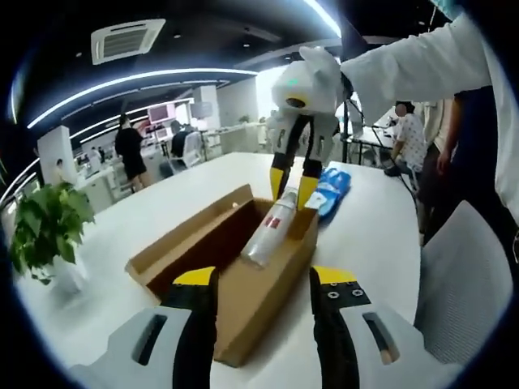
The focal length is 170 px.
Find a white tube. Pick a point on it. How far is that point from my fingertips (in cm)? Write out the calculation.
Where the fingertips would meet: pixel (262, 259), depth ≈ 12.4 cm
White tube: pixel (272, 235), depth ≈ 18.4 cm
Forward = object depth - fingertip depth = 18.4 - 12.4 = 6.0 cm
Right of the fingertips ≈ 0.9 cm
Down from the fingertips ≈ -0.5 cm
Total distance = √(forward² + right² + down²) = √(6.0² + 0.9² + (-0.5)²) = 6.1 cm
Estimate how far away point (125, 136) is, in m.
1.785
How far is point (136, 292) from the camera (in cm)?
24.1
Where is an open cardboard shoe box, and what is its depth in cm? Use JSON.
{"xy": [235, 268], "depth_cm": 31.1}
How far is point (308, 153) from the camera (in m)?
0.215
